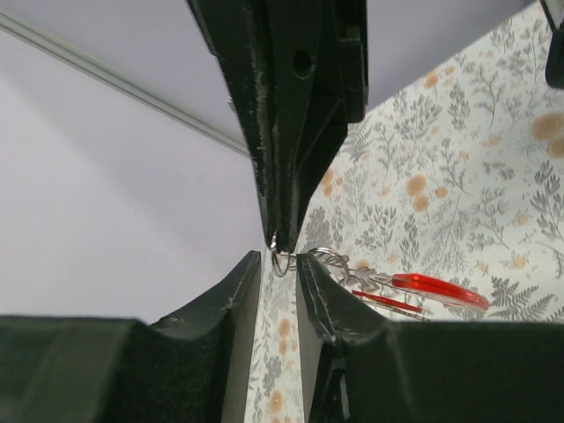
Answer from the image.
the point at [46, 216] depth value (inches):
26.3
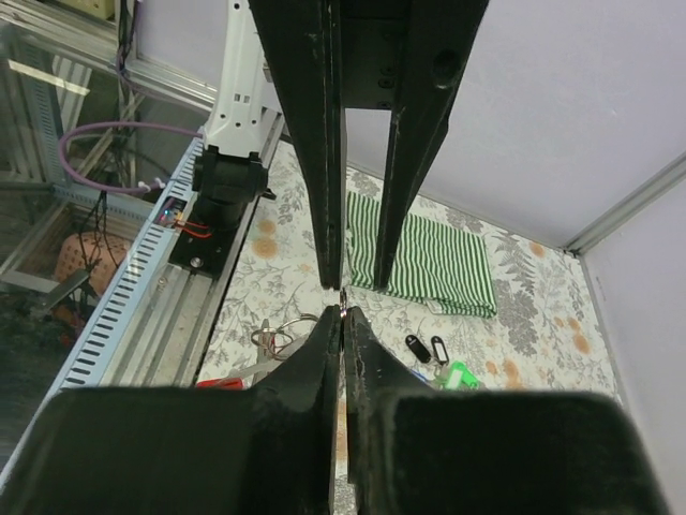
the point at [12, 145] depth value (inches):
22.1
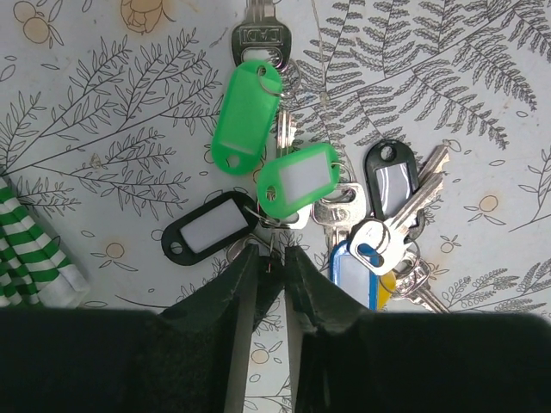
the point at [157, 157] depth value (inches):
5.8
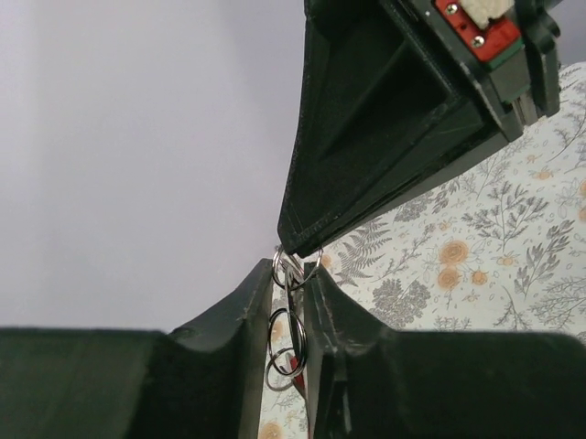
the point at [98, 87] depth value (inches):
21.3
